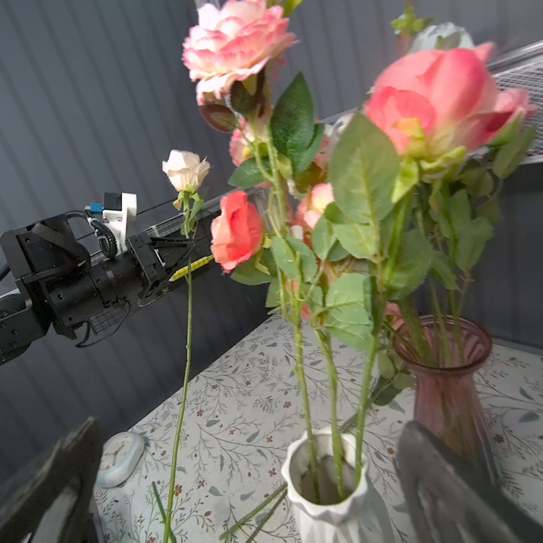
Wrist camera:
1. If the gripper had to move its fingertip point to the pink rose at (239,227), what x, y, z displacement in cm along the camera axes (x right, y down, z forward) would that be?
(-0.9, -8.4, 20.3)
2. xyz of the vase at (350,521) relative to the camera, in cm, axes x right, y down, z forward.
(7.6, 17.9, 22.6)
